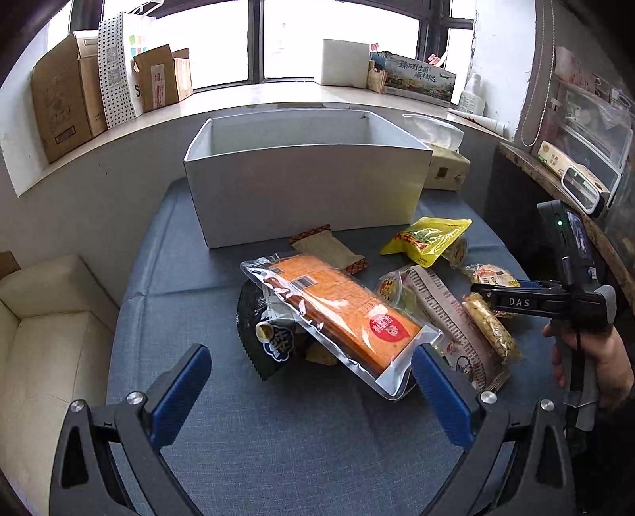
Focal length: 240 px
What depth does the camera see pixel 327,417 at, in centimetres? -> 17.2 cm.
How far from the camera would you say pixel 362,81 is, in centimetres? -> 62.1 cm.
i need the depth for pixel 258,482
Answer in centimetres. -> 13.2 cm.
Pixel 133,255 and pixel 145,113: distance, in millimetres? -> 434 mm.
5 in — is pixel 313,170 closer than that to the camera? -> No.
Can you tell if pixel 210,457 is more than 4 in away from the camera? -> Yes.
